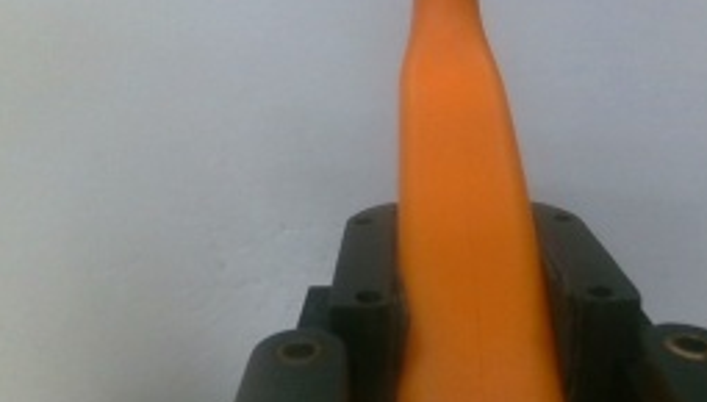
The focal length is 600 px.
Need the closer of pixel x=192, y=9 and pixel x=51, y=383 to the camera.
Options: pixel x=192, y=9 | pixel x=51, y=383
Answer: pixel x=51, y=383
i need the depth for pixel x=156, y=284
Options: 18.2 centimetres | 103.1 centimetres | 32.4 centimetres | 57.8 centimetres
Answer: 18.2 centimetres
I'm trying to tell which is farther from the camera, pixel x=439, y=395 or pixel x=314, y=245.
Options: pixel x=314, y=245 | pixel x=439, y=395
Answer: pixel x=314, y=245
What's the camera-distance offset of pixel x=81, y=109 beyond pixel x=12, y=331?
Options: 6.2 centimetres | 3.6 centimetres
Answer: 6.2 centimetres
